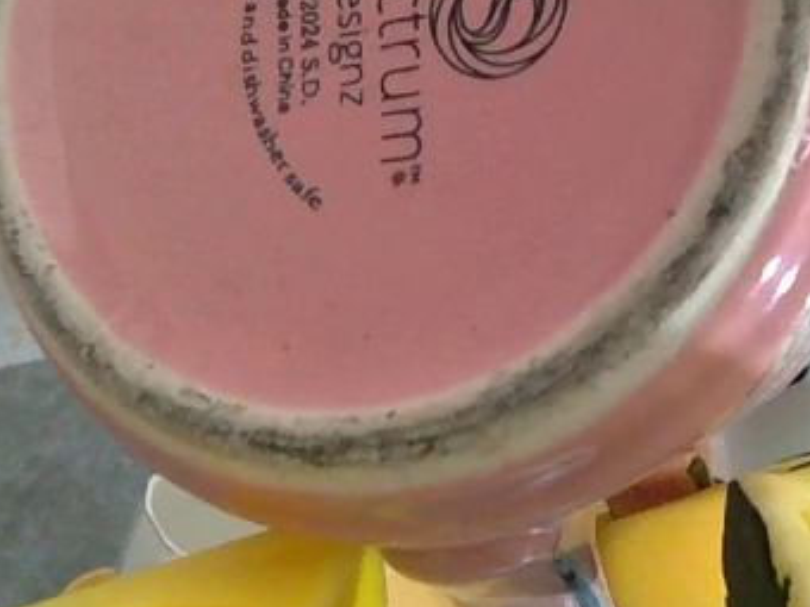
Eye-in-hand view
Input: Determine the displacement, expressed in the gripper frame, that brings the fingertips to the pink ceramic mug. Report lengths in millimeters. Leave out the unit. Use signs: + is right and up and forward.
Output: [-9, 50, 2]
